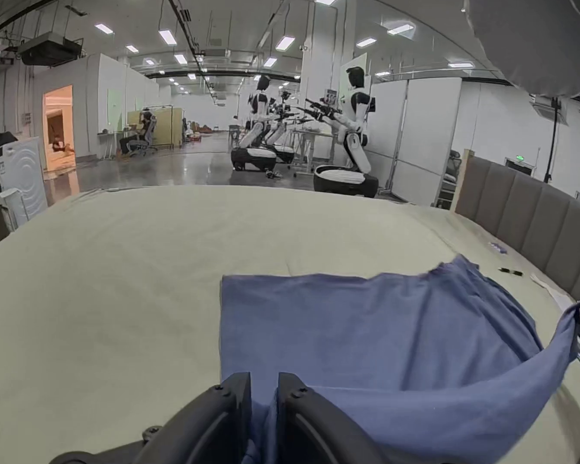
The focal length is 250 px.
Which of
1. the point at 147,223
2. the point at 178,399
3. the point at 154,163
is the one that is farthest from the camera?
the point at 154,163

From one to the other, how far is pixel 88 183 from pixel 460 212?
15.786 ft

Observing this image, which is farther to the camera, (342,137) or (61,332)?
(342,137)

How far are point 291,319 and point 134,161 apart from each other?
19.809 ft

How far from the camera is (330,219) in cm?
73.4

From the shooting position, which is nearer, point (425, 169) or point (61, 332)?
point (61, 332)

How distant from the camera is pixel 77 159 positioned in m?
4.93

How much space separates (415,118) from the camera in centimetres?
290.8

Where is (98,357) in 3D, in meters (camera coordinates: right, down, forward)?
(-0.223, 0.138, 0.198)

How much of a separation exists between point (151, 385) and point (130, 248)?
336 millimetres

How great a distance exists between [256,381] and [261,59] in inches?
339.67

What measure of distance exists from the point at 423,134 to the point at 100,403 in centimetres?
357.4

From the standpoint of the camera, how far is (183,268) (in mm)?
396

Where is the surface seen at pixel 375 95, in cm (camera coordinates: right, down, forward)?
(149.6, -238.1, 373.4)

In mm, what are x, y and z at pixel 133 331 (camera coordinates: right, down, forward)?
(-197, 120, 248)

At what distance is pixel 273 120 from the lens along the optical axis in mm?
3665

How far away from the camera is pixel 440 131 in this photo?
248.2 cm

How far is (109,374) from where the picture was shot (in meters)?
0.18

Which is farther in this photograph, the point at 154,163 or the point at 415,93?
the point at 154,163

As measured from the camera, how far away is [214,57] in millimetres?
6338

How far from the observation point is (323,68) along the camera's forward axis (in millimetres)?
5237

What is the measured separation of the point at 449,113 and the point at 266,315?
10.289ft

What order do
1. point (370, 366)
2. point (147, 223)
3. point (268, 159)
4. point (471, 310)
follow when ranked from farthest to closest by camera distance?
1. point (268, 159)
2. point (147, 223)
3. point (471, 310)
4. point (370, 366)
